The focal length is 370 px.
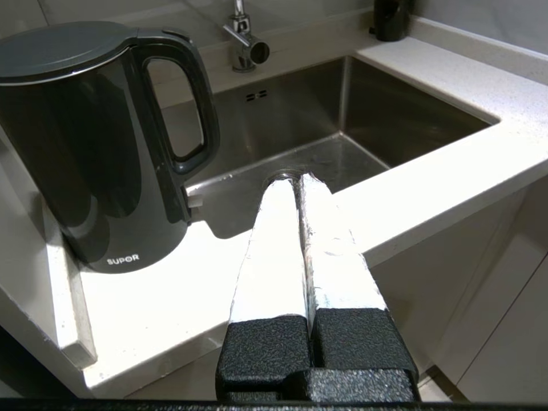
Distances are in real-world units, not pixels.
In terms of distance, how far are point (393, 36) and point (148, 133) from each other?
73.2cm

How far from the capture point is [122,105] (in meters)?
0.31

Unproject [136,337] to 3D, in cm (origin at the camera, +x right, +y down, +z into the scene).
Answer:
(-12.8, 12.3, 34.0)

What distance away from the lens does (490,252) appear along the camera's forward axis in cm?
68.3

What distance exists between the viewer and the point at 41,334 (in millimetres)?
271

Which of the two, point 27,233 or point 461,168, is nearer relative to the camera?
point 27,233

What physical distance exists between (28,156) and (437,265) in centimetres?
55.1

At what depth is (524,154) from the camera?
53.3cm

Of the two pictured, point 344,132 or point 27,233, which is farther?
point 344,132

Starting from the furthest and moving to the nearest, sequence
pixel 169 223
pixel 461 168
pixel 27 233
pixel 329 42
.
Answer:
pixel 329 42, pixel 461 168, pixel 169 223, pixel 27 233

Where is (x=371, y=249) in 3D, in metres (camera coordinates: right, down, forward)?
(0.109, 0.049, 0.419)

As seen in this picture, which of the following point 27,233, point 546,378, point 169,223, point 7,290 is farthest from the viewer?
point 546,378

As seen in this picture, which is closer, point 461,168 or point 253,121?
point 461,168

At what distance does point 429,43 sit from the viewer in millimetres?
856

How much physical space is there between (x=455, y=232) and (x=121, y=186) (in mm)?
453

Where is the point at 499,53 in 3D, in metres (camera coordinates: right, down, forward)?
(0.438, -0.294, 0.733)

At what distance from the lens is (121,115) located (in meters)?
0.31

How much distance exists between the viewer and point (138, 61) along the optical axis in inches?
12.51

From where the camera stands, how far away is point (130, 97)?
0.32 metres

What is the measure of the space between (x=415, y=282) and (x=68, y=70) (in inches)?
20.84

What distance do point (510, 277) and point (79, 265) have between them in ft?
2.40

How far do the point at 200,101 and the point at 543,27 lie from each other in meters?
0.66

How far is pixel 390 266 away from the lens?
0.50 meters
